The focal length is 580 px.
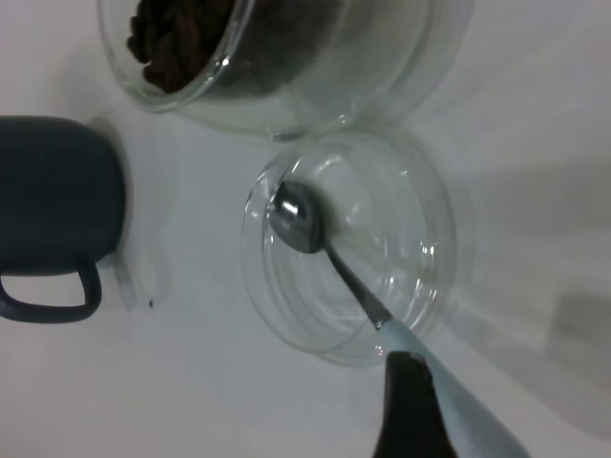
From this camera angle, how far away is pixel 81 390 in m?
0.40

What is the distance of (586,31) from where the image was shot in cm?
16.2

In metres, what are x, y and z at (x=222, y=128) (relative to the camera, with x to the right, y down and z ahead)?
(-0.037, -0.051, 0.278)

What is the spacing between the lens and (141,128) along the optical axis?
1.084 feet

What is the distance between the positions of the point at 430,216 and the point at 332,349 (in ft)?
0.23

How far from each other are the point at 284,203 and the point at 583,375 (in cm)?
12.6

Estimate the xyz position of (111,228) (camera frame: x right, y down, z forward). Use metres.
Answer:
(-0.109, -0.003, 0.336)

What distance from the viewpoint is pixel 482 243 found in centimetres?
18.5

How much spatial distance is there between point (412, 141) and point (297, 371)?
110mm

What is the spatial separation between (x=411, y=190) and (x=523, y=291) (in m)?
0.05

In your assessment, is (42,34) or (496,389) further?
(42,34)

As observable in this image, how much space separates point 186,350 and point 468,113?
193 mm

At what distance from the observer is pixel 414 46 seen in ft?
0.66

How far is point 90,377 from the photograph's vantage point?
0.39 m

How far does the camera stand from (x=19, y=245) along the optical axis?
0.992ft

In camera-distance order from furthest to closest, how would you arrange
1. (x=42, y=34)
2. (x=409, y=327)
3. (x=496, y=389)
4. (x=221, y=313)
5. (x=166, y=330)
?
(x=42, y=34) → (x=166, y=330) → (x=221, y=313) → (x=409, y=327) → (x=496, y=389)

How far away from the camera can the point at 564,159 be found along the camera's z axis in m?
0.17

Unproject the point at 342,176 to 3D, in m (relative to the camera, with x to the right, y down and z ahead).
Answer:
(0.016, -0.023, 0.226)

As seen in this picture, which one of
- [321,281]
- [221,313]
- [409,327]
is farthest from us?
[221,313]

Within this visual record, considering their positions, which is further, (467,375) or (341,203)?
(341,203)

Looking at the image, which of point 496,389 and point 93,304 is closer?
point 496,389

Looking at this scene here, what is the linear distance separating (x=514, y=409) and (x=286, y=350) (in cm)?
10.2

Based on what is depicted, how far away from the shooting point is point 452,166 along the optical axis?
0.19 metres
